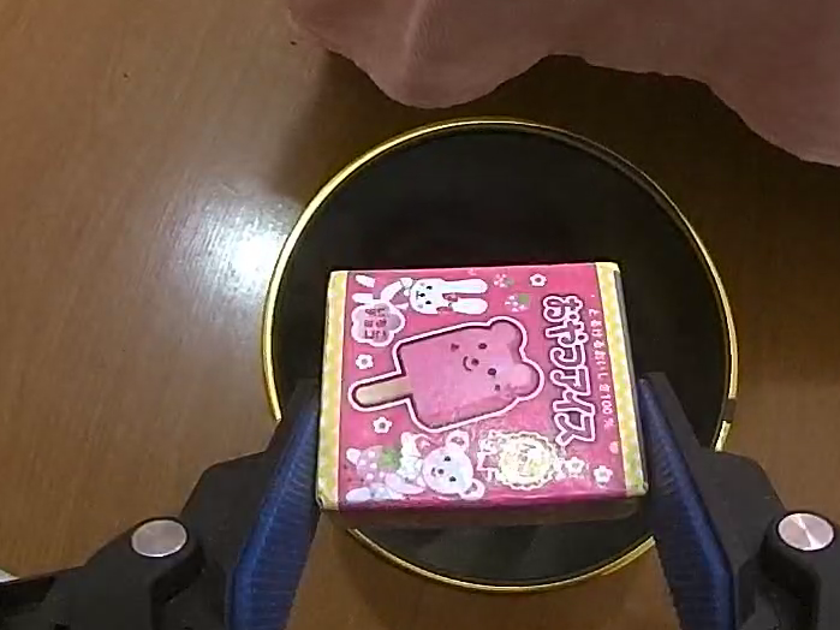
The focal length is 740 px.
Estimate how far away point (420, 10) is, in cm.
37.8
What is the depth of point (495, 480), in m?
0.10
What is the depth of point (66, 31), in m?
0.62
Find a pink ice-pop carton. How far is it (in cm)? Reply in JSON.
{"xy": [474, 388], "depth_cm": 11.1}
